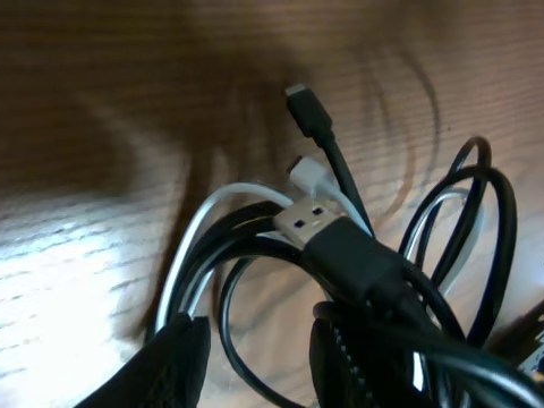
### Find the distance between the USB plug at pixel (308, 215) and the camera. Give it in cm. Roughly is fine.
10 centimetres

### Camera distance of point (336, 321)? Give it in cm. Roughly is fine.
9 centimetres

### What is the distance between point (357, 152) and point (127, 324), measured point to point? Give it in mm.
123 millimetres

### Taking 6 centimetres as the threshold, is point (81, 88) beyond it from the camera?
yep

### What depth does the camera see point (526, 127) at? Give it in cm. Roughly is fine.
26 centimetres

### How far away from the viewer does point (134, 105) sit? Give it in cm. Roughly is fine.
11 centimetres

